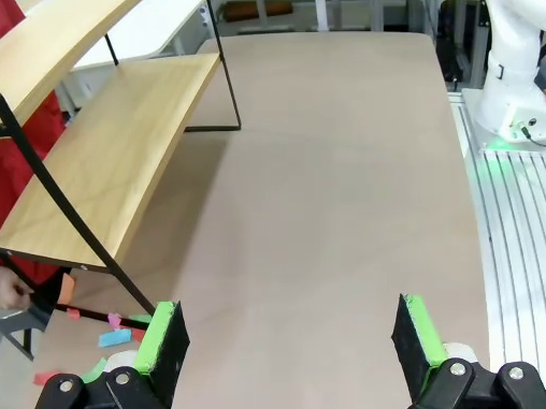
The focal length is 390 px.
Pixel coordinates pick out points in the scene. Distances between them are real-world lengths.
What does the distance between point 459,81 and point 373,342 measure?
6.650ft

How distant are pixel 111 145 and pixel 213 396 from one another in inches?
13.19

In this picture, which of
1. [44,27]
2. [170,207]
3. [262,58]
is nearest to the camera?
[44,27]

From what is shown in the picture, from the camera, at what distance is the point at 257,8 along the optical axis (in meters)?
2.852

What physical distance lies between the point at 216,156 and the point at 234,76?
0.876ft

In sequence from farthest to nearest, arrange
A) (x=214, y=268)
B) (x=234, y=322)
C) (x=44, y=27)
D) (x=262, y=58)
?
(x=262, y=58) > (x=214, y=268) > (x=234, y=322) > (x=44, y=27)

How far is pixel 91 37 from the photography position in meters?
0.291

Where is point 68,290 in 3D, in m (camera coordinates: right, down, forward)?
(-0.314, 0.133, 0.533)

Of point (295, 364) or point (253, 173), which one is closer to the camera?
point (295, 364)

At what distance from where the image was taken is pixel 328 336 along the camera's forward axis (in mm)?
439

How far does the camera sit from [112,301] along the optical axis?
20.15 inches

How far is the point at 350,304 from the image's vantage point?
1.514 feet

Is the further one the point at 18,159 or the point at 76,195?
the point at 18,159

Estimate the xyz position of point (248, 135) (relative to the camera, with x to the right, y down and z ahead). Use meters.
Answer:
(-0.044, -0.124, 0.698)

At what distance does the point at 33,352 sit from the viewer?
132.4cm

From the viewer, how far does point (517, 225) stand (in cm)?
64.8

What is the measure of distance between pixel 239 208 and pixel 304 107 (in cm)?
26.3

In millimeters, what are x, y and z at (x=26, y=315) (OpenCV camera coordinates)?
(-811, 370, 1072)

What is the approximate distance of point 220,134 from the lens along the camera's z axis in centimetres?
71.4

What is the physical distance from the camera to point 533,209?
0.662 meters

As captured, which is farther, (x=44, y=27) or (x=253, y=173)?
(x=253, y=173)

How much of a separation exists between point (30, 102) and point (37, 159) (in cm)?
4.2

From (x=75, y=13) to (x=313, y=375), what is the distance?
47.3cm
